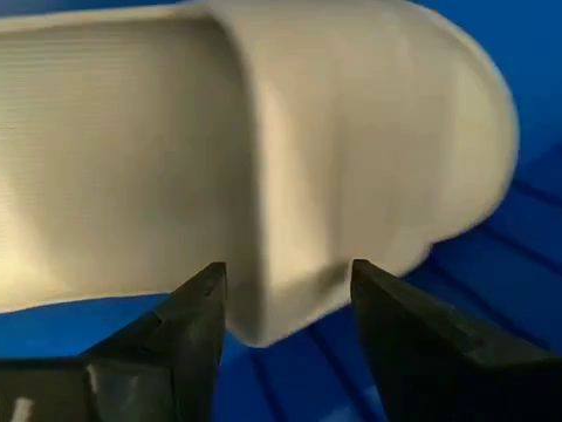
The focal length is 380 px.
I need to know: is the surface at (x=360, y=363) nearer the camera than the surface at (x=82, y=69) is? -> No.
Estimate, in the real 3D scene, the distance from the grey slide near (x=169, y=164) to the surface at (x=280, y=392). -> 9.5 centimeters.
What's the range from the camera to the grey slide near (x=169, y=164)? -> 13.4 centimeters.
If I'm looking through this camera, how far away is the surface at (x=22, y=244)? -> 12.5 centimeters.
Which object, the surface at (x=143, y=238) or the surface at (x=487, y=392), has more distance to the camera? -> The surface at (x=143, y=238).
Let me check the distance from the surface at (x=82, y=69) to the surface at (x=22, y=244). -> 6.3 centimeters.
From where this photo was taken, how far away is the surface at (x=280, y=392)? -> 14.6 centimeters.
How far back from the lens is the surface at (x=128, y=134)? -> 12.5 centimeters.
